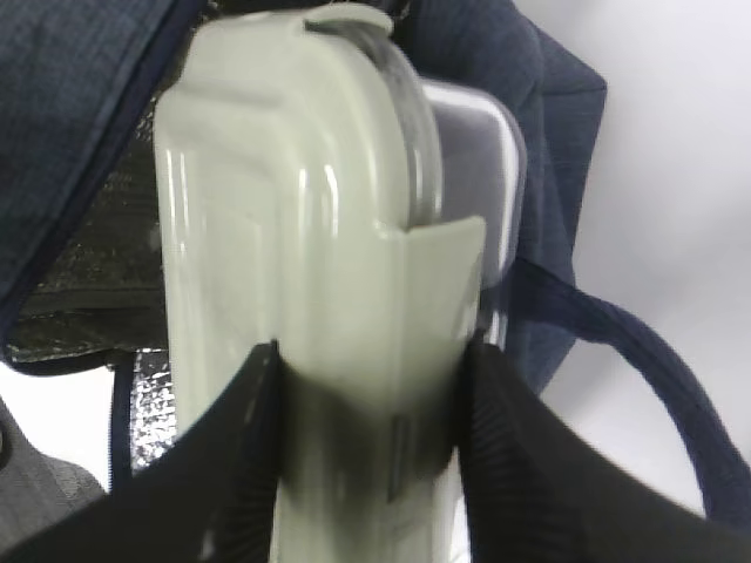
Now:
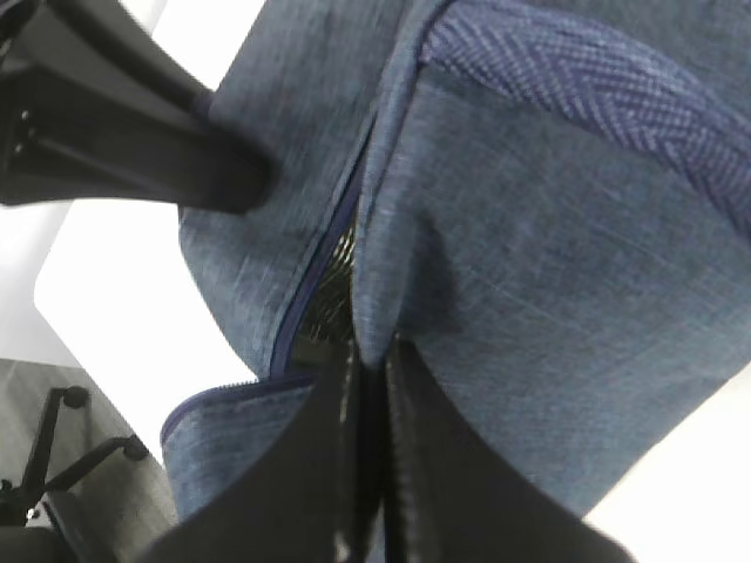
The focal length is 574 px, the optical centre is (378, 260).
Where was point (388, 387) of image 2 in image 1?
on the gripper
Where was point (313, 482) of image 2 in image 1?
on the gripper
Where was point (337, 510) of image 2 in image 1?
on the gripper
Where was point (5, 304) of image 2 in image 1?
out of view
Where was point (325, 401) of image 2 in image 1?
on the gripper
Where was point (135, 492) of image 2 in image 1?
out of view
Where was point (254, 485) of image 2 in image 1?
on the gripper
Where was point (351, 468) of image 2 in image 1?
on the gripper
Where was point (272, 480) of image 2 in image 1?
on the gripper
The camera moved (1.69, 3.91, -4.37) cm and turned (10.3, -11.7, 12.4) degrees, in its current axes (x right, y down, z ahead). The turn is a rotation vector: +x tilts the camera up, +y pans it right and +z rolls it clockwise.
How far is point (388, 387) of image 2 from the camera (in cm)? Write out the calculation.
Match in image 1: it moves with the camera, so can't triangulate
Depth by eye: about 9.8 cm
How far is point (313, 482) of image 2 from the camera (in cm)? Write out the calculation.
Match in image 1: it moves with the camera, so can't triangulate
Depth by eye: about 7.0 cm
